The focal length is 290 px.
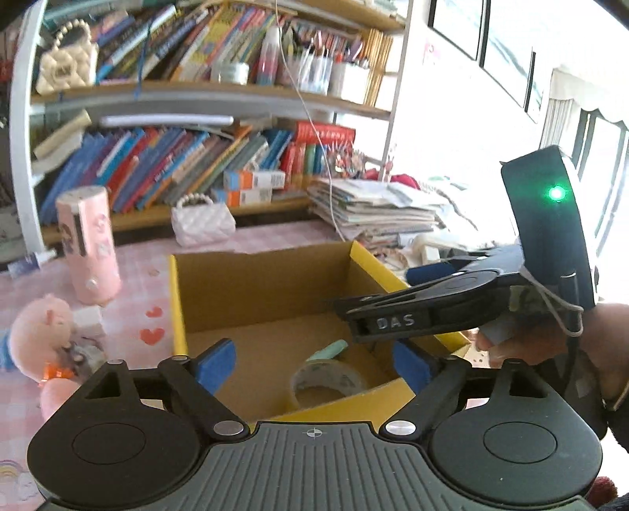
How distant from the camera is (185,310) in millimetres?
327

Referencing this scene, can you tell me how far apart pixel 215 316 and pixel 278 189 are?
1.583 feet

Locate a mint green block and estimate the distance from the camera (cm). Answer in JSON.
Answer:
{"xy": [328, 350], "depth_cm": 31.7}

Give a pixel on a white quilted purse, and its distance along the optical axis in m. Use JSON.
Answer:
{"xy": [203, 224], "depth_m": 0.536}

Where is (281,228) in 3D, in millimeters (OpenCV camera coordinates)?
(-82, -101, 690)

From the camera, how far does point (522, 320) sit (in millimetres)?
133

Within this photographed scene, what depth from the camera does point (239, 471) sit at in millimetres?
45

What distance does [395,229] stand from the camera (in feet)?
2.174

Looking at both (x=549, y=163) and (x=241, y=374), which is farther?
(x=241, y=374)

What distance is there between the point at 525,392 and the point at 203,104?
77.9 centimetres

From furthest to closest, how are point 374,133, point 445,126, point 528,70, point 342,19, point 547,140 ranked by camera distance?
point 547,140 → point 528,70 → point 445,126 → point 374,133 → point 342,19

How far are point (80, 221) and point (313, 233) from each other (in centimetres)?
50.1

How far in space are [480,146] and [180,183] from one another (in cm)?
186.6

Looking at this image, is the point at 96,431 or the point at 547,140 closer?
the point at 96,431

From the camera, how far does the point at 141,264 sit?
0.462 meters

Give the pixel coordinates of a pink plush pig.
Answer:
[39, 334]

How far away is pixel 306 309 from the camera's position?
0.413 m

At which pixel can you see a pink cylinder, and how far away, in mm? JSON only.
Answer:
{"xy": [89, 246], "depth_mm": 307}

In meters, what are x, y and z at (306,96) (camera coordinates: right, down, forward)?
(-0.023, -0.400, 0.586)

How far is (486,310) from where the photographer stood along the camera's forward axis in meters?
0.123

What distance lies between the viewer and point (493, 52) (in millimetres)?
1213
